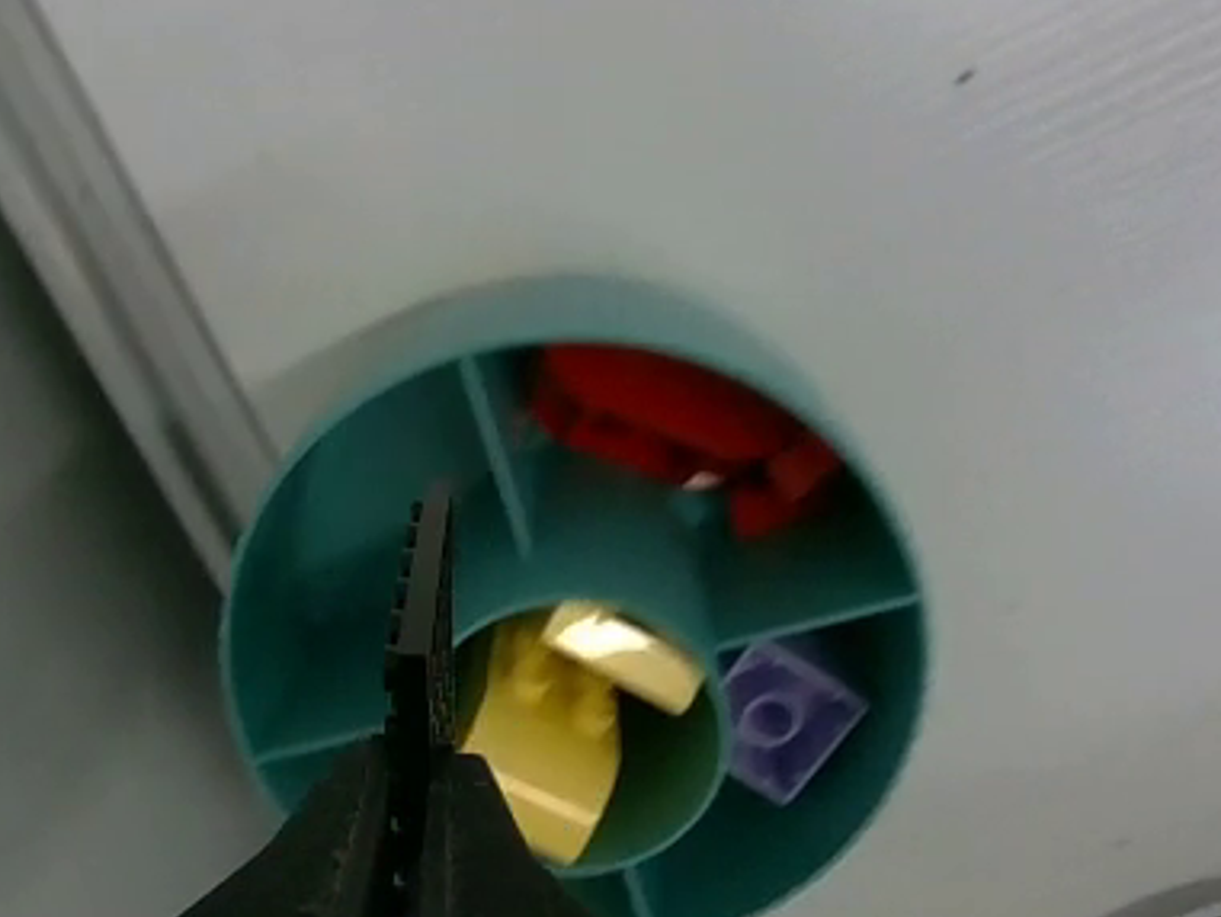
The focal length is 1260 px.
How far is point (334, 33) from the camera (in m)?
0.299
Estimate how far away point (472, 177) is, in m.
0.311
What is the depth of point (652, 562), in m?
0.252
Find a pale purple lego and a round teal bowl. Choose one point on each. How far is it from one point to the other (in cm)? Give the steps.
Pale purple lego: pixel (793, 713), depth ≈ 28.7 cm
Round teal bowl: pixel (309, 617), depth ≈ 32.3 cm
Gap across the image ≈ 11.7 cm
Depth gap = 32.3 - 28.7 = 3.6 cm
Total distance = √(gap across the image² + depth gap²) = √(11.7² + 3.6²) = 12.2 cm
